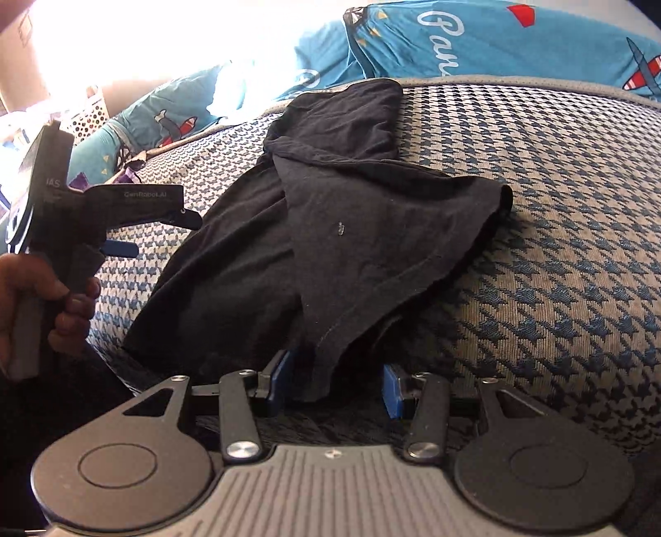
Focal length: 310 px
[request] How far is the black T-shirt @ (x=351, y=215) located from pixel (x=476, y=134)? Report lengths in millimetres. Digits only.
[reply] 204
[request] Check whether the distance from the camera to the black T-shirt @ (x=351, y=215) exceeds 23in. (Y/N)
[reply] N
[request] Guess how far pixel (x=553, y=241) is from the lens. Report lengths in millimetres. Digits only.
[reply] 175
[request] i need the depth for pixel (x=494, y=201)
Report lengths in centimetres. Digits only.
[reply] 19.1
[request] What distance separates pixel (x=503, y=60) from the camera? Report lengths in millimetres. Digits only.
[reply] 380
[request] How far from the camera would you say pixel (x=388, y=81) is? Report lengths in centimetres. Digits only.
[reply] 39.9
